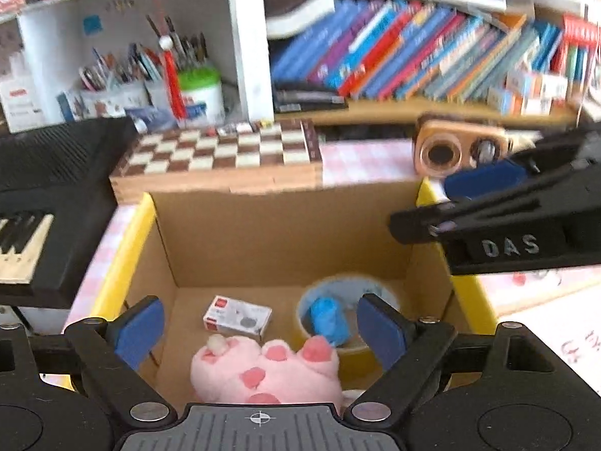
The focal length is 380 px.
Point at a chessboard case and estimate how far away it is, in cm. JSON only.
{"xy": [245, 158], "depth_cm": 49.1}
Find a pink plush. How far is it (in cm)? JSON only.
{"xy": [231, 370], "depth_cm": 22.2}
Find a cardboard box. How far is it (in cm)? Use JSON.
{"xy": [191, 247], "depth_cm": 33.5}
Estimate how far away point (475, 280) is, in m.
0.20
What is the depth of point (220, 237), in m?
0.33
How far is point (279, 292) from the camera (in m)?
0.36
